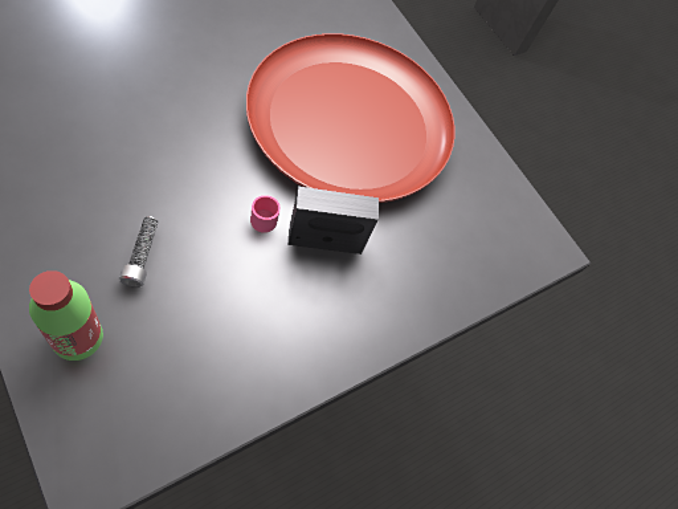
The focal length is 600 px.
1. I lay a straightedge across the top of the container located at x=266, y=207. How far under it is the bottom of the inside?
Approx. 1.0 inches.
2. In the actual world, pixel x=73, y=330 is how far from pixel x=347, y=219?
Approx. 11.0 inches.
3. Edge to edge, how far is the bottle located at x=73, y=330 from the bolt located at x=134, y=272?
Approx. 1.6 inches.
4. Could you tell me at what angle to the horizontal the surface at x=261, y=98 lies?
Approx. 23 degrees.
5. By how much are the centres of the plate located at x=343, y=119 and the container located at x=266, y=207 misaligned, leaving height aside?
Approx. 7.3 inches.
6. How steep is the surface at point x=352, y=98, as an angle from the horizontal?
Approx. 0 degrees.
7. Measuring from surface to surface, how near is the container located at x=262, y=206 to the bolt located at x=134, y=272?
Approx. 3.9 inches.
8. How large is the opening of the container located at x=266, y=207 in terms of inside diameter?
Approx. 1.1 inches.
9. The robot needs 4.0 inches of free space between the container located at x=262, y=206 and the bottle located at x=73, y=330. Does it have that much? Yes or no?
Yes.
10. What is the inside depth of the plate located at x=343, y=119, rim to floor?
Approx. 0.8 inches.
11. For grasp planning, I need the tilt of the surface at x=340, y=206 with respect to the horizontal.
Approx. 0 degrees.
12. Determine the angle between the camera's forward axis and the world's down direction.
Approx. 30 degrees.
